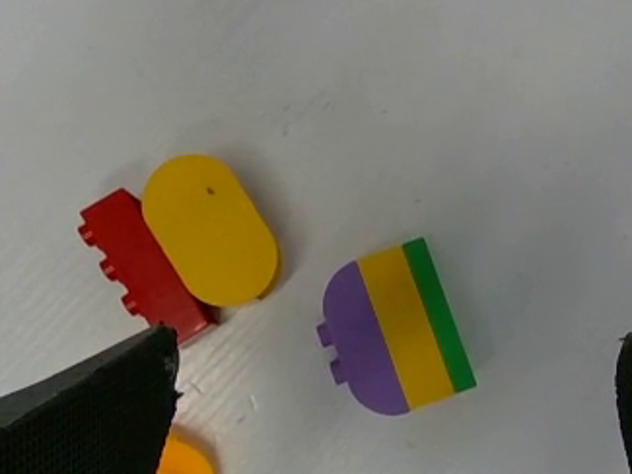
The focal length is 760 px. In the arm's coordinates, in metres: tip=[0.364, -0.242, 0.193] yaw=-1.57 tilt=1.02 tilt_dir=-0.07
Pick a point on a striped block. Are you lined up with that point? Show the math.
Striped block: at (397, 329)
Spot straight below the gripper: (363, 350)
Error right in the picture ≈ 0.013 m
Error up in the picture ≈ 0.008 m
Picture right, in the arm's axes = (cos(yaw), sin(yaw)) = (cos(-1.57), sin(-1.57)) = (0.001, -1.000)
Picture up, in the arm's axes = (-sin(yaw), cos(yaw)) = (1.000, 0.001)
Move = error right × picture right + error up × picture up = 0.013 × (0.001, -1.000) + 0.008 × (1.000, 0.001) = (0.008, -0.013) m
Goal = tip + move = (0.364, -0.242) + (0.008, -0.013) = (0.372, -0.255) m
Distance to move = √(0.008² + (-0.013)²) = 0.015 m
Lined up (within 0.02 m)? 0.015 < 0.02, so yes
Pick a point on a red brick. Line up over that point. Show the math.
Red brick: at (135, 269)
Spot straight below the gripper: (363, 350)
Error right in the picture ≈ -0.089 m
Error up in the picture ≈ 0.029 m
Picture right, in the arm's axes = (cos(yaw), sin(yaw)) = (cos(-1.57), sin(-1.57)) = (0.001, -1.000)
Picture up, in the arm's axes = (-sin(yaw), cos(yaw)) = (1.000, 0.001)
Move = error right × picture right + error up × picture up = -0.089 × (0.001, -1.000) + 0.029 × (1.000, 0.001) = (0.029, 0.089) m
Goal = tip + move = (0.364, -0.242) + (0.029, 0.089) = (0.393, -0.153) m
Distance to move = √(0.029² + 0.089²) = 0.094 m
Lined up before the move (within 0.02 m)? 0.094 ≥ 0.02, so no
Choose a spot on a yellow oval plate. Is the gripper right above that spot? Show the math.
Yellow oval plate: at (210, 228)
Spot straight below the gripper: (363, 350)
Error right in the picture ≈ -0.061 m
Error up in the picture ≈ 0.046 m
Picture right, in the arm's axes = (cos(yaw), sin(yaw)) = (cos(-1.57), sin(-1.57)) = (0.001, -1.000)
Picture up, in the arm's axes = (-sin(yaw), cos(yaw)) = (1.000, 0.001)
Move = error right × picture right + error up × picture up = -0.061 × (0.001, -1.000) + 0.046 × (1.000, 0.001) = (0.046, 0.061) m
Goal = tip + move = (0.364, -0.242) + (0.046, 0.061) = (0.410, -0.181) m
Distance to move = √(0.046² + 0.061²) = 0.076 m
Lined up (within 0.02 m)? 0.076 ≥ 0.02, so no
